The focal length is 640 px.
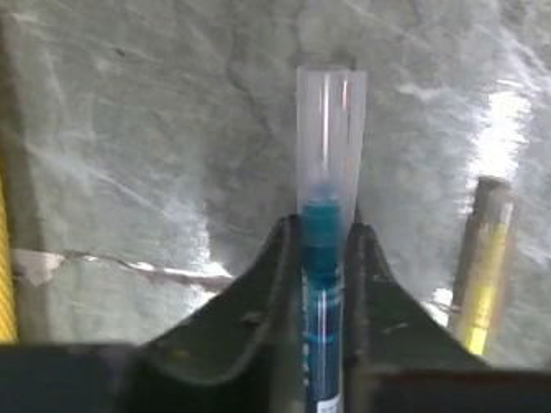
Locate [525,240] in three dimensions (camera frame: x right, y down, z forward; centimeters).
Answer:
(6.2, 0.8, 15.4)

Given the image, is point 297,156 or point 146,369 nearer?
point 146,369

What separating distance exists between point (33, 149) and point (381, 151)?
0.079m

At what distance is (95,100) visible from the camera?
146mm

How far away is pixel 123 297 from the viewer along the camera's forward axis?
0.539 feet

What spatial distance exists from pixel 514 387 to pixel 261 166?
0.395ft

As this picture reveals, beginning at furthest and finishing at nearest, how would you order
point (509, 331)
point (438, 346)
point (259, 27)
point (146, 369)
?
point (509, 331), point (259, 27), point (438, 346), point (146, 369)

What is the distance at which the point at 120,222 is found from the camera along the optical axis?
157 mm

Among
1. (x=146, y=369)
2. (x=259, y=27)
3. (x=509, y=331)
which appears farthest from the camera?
(x=509, y=331)

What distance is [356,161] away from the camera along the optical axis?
0.147 m

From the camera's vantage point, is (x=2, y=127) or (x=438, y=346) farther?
(x=2, y=127)

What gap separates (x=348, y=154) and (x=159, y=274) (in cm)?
5.5

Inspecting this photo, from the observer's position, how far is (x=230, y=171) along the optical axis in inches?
5.94

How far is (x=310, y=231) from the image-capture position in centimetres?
13.4

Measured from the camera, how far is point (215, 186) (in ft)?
0.500

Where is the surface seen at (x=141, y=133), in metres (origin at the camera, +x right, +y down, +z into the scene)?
(-0.030, -0.017, 0.149)

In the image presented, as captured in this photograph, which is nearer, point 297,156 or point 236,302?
point 236,302

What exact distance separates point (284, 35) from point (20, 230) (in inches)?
3.03

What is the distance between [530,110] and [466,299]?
5.0 cm

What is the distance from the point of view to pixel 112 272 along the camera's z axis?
0.162 meters

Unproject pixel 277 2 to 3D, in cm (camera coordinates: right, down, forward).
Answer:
(0.1, -4.4, 13.6)

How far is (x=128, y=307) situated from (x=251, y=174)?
46 mm

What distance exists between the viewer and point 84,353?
37 mm
